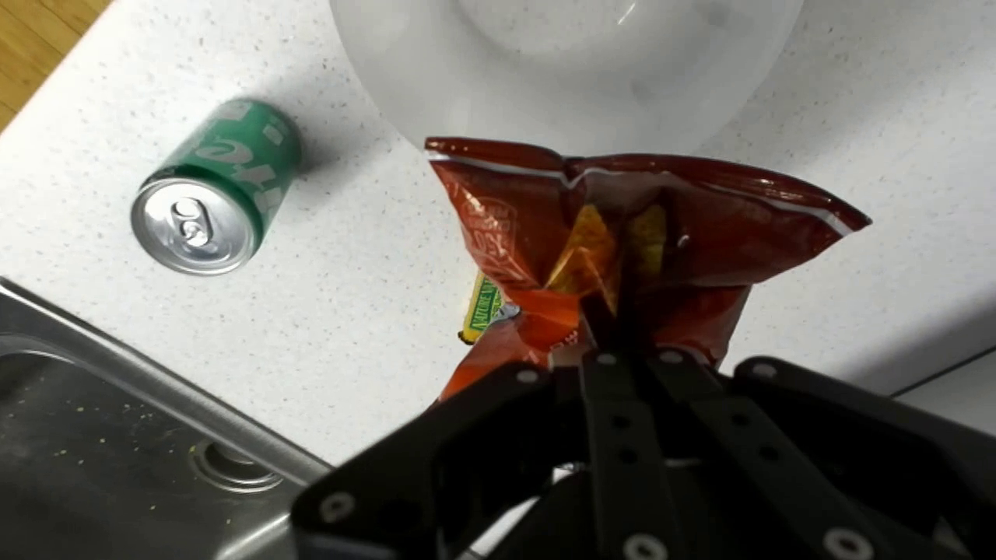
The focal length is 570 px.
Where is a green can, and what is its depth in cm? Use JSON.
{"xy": [205, 207], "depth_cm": 25.6}
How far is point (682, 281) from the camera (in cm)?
15.0
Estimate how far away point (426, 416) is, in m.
0.109
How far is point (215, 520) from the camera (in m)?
0.568
